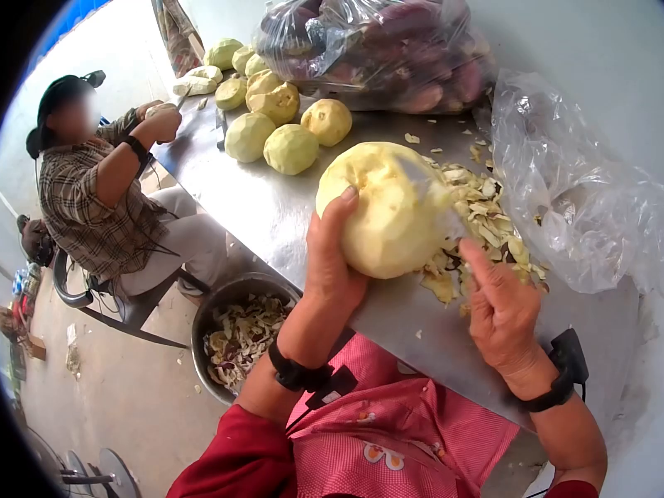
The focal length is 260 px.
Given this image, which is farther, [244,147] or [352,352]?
[352,352]

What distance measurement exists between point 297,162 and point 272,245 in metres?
0.13

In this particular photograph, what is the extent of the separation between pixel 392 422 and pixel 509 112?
56.2cm

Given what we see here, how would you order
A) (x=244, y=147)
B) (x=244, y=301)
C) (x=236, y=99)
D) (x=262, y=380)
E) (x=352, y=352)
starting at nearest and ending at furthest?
(x=262, y=380) → (x=244, y=147) → (x=352, y=352) → (x=236, y=99) → (x=244, y=301)

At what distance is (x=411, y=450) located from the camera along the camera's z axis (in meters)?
0.30

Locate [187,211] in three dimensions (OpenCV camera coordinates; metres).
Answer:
(-0.658, -0.168, 1.012)

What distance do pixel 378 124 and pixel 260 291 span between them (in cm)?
89.8

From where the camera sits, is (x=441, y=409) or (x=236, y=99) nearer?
(x=441, y=409)

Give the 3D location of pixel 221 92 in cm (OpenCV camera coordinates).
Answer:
(-30.2, -40.0, 52.8)

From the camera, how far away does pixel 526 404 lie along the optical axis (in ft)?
0.57

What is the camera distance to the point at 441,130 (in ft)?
1.44

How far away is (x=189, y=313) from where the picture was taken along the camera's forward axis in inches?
47.24

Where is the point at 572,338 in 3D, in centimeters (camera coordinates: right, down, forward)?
(27.4, 10.6, 18.2)

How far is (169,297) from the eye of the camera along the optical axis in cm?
126.7

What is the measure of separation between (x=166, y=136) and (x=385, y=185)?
579 mm

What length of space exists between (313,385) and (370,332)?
94 mm

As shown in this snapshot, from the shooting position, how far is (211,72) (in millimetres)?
676

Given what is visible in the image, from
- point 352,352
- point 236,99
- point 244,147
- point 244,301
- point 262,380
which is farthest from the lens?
point 244,301

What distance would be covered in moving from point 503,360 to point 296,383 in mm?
220

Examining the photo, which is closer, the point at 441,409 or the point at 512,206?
the point at 512,206

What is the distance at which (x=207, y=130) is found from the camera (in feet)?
1.79

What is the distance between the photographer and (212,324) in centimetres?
100.4

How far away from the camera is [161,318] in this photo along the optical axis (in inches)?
46.93
